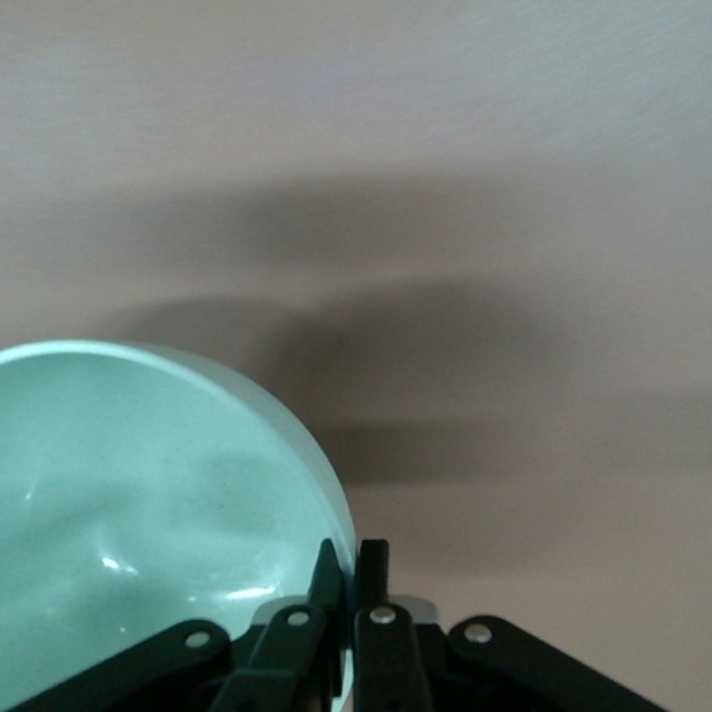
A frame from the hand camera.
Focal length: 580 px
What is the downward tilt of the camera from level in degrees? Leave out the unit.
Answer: 66
